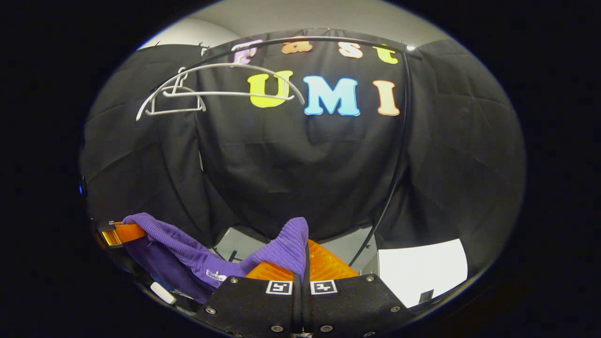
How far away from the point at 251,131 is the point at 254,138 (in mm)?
53

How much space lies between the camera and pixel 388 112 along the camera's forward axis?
812 mm

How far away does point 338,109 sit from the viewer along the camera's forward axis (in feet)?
2.71

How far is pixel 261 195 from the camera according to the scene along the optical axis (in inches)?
38.05

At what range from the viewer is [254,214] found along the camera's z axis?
1.07 m

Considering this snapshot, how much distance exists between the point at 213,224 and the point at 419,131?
5.643 ft

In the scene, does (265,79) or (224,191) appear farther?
(224,191)

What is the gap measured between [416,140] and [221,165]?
1341 millimetres

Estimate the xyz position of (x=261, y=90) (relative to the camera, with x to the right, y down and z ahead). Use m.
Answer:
(-0.255, -0.583, 0.797)

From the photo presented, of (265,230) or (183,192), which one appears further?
(265,230)

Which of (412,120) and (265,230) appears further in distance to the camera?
(265,230)

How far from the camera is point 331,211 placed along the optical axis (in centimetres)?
101.3

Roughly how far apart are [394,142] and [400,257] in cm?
81.7

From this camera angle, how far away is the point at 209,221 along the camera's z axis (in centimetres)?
96.8

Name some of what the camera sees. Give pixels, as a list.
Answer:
- rail (305,40)

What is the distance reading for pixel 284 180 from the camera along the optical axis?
3.084 ft

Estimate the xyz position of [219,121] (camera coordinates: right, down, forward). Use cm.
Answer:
(-54.6, -38.1, 84.2)

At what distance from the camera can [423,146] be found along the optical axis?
28.44 inches
